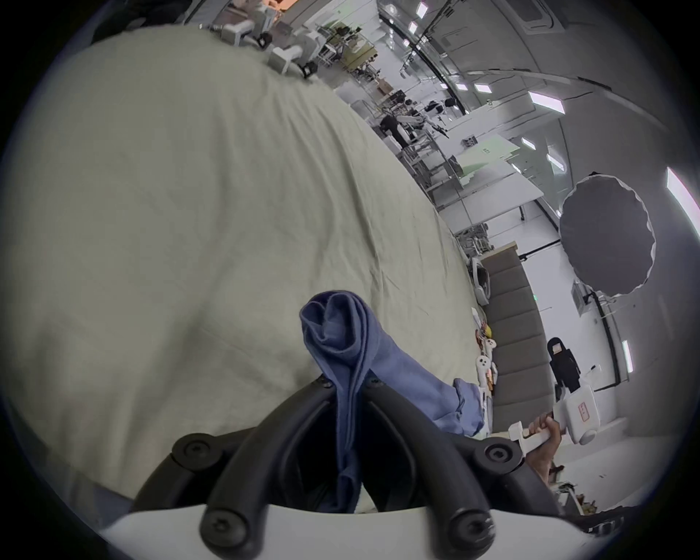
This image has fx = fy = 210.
Which is farther out, pixel column 330, row 149 or pixel column 478, row 343? Reply in plain English. Probably pixel column 478, row 343.
Which is farther out, pixel column 505, row 202 or pixel column 351, row 134? Reply in plain English. Probably pixel column 505, row 202.
Which is farther out, pixel column 282, row 391 or pixel column 494, row 347? Reply in plain English. Probably pixel column 494, row 347.
